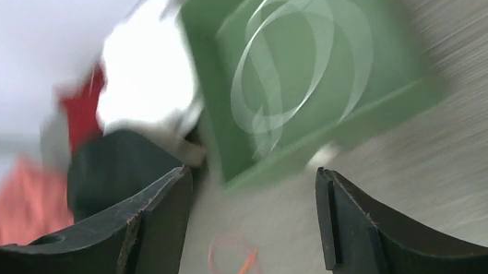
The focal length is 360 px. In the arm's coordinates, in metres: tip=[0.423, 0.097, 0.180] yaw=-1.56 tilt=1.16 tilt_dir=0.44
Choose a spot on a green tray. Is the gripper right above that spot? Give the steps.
Green tray: at (407, 90)
Where the gripper would land: (406, 180)
Gap right in the image ≈ 0.029 m
Gap up in the image ≈ 0.050 m
Image right, in the arm's axes = (cos(yaw), sin(yaw)) = (cos(-1.56), sin(-1.56)) = (0.011, -1.000)
Image up, in the arm's axes = (-sin(yaw), cos(yaw)) = (1.000, 0.011)
Move = gap right · image right + gap up · image up = 0.029 · (0.011, -1.000) + 0.050 · (1.000, 0.011) = (0.050, -0.028) m
Goal = tip + move = (0.423, 0.097) + (0.050, -0.028) = (0.473, 0.069) m
Distance to move = √(0.050² + (-0.028)²) = 0.057 m
Lined up (within 0.02 m)? 0.057 ≥ 0.02, so no
